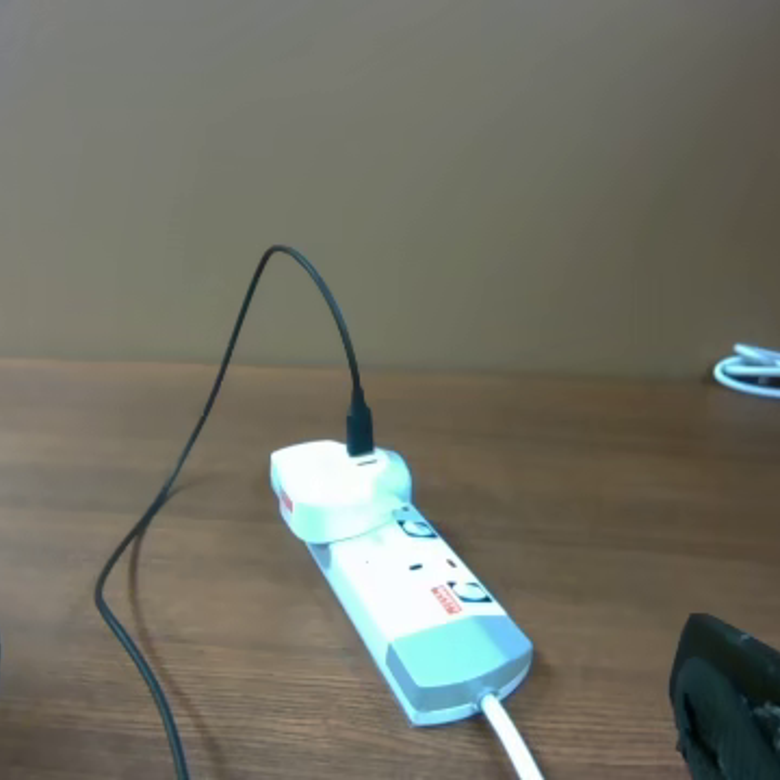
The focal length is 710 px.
Please work out how wide the white adapter @ column 339, row 488 is.
(1) 46 millimeters (2) 94 millimeters (3) 66 millimeters
3

From this vantage point, how far off is the power strip @ column 408, row 596?
(1) 337 millimeters (2) 701 millimeters (3) 1457 millimeters (4) 3031 millimeters
1

